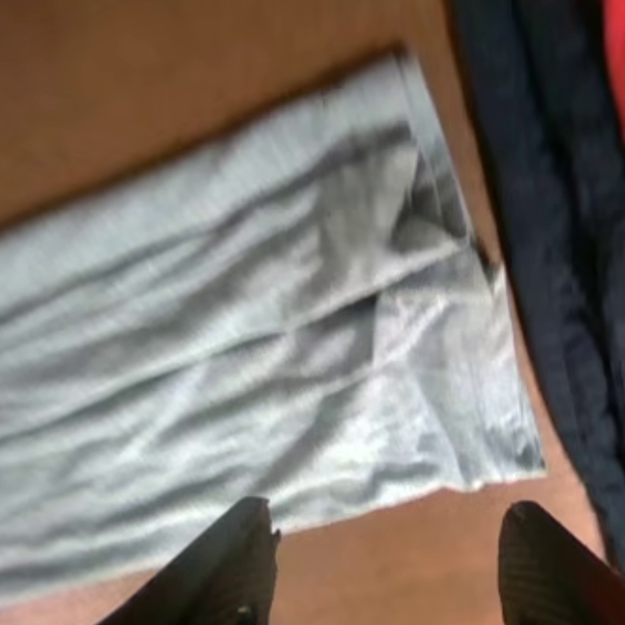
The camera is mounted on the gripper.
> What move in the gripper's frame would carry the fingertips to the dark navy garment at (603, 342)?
right 9.0 cm / down 4.8 cm / forward 15.4 cm
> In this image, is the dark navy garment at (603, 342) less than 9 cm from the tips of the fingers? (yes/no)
no
